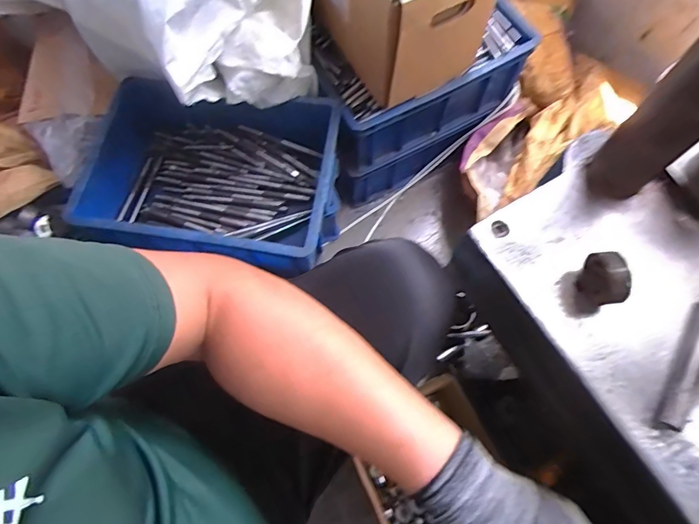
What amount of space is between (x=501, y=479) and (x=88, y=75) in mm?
865

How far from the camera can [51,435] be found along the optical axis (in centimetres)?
22.1

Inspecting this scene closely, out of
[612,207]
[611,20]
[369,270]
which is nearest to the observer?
[369,270]

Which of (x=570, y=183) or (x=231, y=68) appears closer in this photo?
(x=570, y=183)

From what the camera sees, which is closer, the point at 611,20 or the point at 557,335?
the point at 557,335

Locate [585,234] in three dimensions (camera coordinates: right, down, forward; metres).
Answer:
(0.260, -0.030, 0.460)

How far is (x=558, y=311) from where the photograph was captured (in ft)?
1.418

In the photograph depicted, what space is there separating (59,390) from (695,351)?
52.1cm

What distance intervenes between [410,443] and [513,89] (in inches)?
30.54

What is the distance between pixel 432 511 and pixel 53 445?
23.7 cm

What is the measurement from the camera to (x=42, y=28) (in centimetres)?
83.2

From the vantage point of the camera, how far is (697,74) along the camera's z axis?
0.330 m

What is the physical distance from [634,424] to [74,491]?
1.470 ft

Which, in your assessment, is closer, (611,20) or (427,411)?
(427,411)

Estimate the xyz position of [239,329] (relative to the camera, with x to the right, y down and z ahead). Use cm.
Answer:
(-8.7, 5.4, 33.0)

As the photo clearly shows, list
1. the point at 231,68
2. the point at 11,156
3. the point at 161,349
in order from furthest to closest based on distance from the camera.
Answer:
the point at 11,156 → the point at 231,68 → the point at 161,349

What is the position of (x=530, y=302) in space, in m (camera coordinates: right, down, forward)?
(0.187, 0.042, 0.432)

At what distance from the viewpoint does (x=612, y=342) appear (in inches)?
16.67

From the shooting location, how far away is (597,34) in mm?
1010

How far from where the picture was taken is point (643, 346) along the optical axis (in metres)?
0.421

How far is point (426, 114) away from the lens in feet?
2.558

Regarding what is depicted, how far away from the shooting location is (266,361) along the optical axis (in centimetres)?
32.6

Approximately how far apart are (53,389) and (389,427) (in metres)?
0.217
